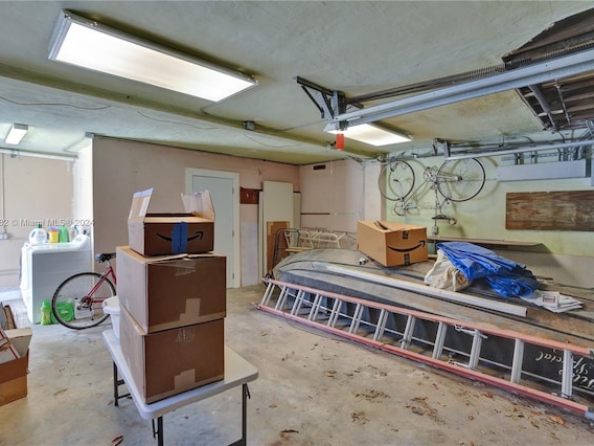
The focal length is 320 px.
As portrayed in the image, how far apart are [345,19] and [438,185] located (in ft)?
12.3

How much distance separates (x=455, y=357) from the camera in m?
2.97

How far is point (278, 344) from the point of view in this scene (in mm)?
3268

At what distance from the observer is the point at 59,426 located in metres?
2.01

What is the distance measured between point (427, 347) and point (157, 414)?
268cm

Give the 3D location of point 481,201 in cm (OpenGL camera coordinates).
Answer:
(261, 30, -453)

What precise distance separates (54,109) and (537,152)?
213 inches

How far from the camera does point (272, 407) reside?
2220mm

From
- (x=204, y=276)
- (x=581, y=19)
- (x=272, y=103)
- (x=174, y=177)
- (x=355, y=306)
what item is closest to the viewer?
(x=204, y=276)

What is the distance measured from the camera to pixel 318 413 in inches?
85.2

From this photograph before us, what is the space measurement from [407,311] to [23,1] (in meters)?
3.38

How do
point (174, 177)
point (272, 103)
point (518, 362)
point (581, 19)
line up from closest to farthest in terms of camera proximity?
point (581, 19)
point (518, 362)
point (272, 103)
point (174, 177)

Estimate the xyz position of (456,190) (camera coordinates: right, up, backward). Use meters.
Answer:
(2.38, 0.49, -4.76)

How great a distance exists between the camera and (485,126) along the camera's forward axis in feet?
12.0

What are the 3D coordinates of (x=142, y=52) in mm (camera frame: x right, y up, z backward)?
(-957, 1054, -1969)

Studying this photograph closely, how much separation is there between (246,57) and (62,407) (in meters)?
2.70

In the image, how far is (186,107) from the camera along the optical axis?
3114 mm

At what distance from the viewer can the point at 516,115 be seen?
10.7 ft

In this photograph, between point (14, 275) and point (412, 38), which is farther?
point (14, 275)

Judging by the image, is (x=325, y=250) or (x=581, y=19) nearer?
(x=581, y=19)

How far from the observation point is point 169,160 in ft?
15.8

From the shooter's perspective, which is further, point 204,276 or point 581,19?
point 581,19

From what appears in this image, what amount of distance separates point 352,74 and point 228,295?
3.90 meters
